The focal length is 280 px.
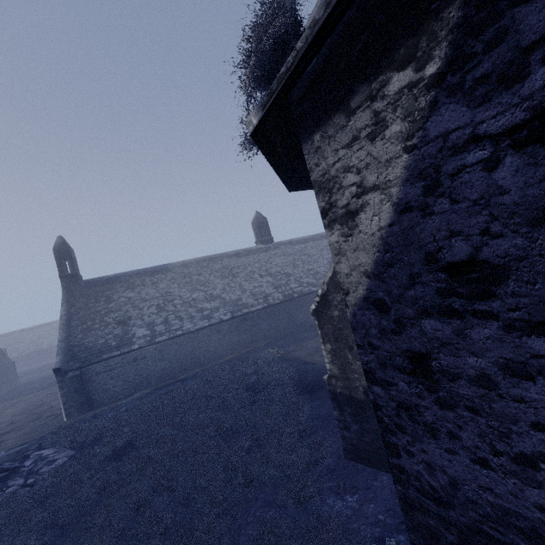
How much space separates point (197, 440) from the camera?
9.53m

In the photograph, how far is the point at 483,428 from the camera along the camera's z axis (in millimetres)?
2354

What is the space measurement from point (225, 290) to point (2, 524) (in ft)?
59.3

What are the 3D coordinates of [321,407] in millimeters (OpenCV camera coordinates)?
(1847, 5036, 10262)

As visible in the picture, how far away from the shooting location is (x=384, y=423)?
3.39m

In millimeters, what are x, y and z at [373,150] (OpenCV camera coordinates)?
(981, -1179, 2677)

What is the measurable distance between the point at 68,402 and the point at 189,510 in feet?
47.5

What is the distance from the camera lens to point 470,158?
6.57 feet

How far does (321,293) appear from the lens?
6885 millimetres

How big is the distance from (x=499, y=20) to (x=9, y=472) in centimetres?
1803

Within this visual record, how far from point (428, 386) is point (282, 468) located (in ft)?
19.6

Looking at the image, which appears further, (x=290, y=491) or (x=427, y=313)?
(x=290, y=491)

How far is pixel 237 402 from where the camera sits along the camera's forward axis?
11853 mm

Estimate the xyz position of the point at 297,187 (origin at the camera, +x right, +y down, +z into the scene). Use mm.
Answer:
(660, -2199, 7169)

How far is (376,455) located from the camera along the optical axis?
259 inches

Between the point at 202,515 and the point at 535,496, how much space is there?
6.54 metres

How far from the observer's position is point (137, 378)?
62.0ft

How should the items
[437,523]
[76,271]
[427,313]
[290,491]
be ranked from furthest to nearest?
[76,271], [290,491], [437,523], [427,313]

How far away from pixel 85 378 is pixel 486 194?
22.0m

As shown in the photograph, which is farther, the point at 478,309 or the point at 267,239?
the point at 267,239

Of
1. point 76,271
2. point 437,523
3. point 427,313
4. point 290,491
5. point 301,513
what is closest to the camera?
point 427,313

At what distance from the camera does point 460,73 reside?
6.37 ft

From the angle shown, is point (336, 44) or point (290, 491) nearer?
point (336, 44)
